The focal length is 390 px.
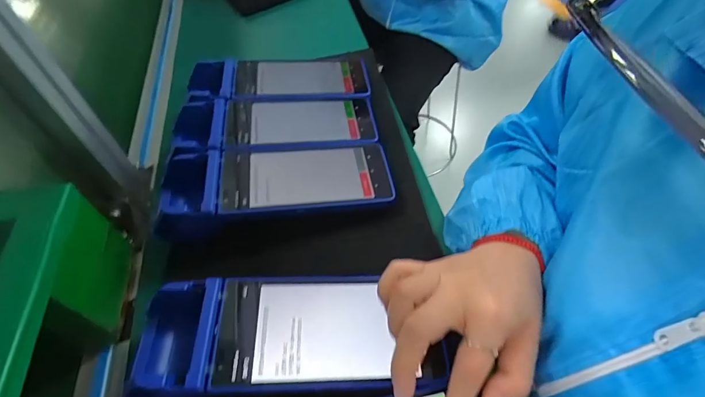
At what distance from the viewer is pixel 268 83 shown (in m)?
0.504

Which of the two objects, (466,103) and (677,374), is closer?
(677,374)

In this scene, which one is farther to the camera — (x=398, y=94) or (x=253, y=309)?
(x=398, y=94)

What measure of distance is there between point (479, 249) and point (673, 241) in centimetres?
11.4

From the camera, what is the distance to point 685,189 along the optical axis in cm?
20.6

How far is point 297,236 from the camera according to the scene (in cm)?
37.3

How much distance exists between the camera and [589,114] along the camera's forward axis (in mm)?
262

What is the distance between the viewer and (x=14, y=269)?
0.303 meters

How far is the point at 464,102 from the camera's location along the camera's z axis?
6.809ft

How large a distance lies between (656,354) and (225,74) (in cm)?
48.2

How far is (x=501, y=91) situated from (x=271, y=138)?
1.958 meters

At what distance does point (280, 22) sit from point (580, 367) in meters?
0.644

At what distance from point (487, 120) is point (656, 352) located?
214.1 centimetres

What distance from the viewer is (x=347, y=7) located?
69.3 centimetres

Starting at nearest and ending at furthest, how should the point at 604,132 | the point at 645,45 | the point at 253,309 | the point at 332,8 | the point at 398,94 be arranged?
the point at 645,45, the point at 604,132, the point at 253,309, the point at 332,8, the point at 398,94

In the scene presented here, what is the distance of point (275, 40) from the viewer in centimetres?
70.6

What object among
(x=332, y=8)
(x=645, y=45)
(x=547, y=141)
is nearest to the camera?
(x=645, y=45)

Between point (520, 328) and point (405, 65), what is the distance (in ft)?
2.564

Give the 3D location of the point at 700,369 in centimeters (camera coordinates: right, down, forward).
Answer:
(17.4, 8.6, 19.5)

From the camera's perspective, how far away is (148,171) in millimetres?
444

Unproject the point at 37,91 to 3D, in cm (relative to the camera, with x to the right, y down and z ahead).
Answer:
(-23.0, -7.8, 28.4)

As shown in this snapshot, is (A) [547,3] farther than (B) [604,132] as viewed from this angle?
Yes

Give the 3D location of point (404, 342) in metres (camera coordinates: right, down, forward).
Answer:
(0.031, 0.084, 0.228)
